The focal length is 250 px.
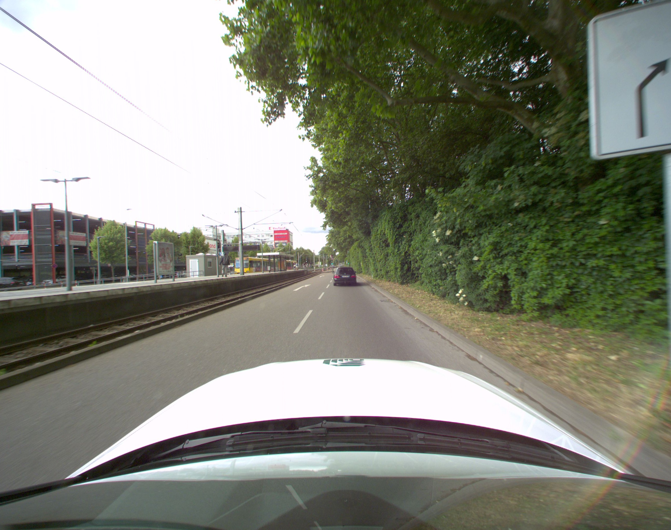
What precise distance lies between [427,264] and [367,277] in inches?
747

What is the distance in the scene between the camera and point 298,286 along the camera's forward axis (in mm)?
19568

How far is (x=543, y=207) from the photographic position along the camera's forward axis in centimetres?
525

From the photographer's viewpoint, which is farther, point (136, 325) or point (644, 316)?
point (136, 325)

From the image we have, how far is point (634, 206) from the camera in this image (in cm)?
442

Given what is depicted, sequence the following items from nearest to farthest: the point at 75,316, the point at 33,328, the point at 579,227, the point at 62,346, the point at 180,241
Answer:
the point at 579,227
the point at 62,346
the point at 33,328
the point at 75,316
the point at 180,241

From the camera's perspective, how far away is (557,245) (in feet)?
16.6

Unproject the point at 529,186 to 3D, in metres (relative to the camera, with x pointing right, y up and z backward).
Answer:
(4.27, 1.72, -5.67)

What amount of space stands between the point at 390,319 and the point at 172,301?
439 inches

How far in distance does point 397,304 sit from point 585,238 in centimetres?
581

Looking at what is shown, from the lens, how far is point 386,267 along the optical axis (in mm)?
17809

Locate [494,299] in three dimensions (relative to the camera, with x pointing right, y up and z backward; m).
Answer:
(3.84, -0.88, -6.24)

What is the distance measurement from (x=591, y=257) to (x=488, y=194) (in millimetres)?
2487

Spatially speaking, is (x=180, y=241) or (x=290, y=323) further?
(x=180, y=241)

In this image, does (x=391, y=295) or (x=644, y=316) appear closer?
(x=644, y=316)

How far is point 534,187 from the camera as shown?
5.57 metres

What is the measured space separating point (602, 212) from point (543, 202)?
95 cm

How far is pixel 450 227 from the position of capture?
24.4 ft

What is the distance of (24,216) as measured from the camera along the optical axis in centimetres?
3817

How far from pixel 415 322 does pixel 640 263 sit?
14.0ft

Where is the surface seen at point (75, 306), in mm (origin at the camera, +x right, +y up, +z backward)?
(-8466, -1370, -8042)

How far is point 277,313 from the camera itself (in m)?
8.32

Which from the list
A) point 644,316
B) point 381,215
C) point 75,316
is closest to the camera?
point 644,316
